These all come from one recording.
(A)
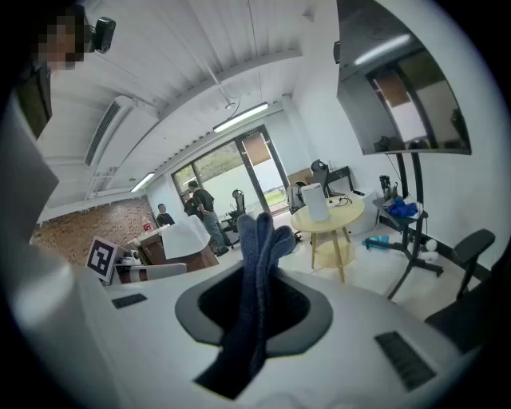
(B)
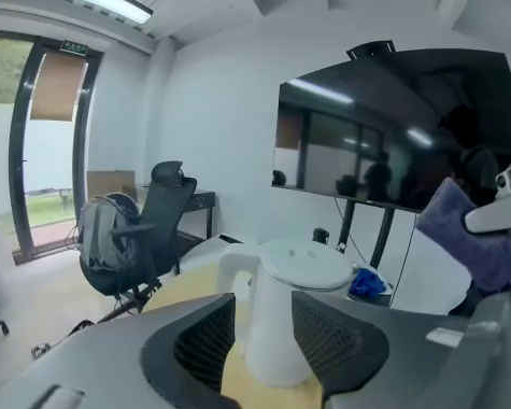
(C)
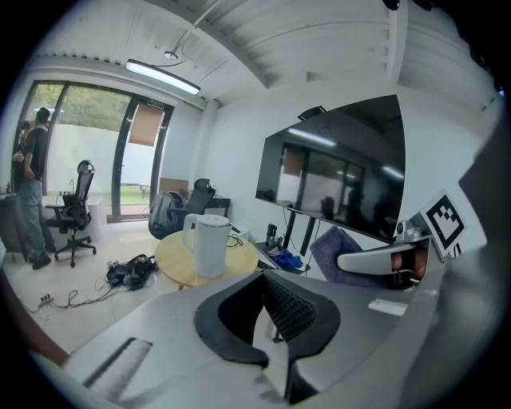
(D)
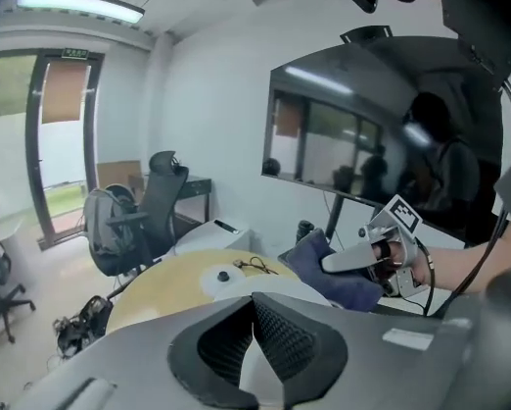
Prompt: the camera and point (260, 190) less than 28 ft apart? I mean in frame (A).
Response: yes

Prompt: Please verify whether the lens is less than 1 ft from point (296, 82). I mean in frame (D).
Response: no

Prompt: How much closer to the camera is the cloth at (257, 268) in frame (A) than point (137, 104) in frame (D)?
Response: 4.7 ft

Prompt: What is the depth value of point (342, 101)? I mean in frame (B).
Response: approximately 2.2 ft

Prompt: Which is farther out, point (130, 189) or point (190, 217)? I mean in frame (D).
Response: point (190, 217)

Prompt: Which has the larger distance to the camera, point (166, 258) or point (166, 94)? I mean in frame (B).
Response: point (166, 94)

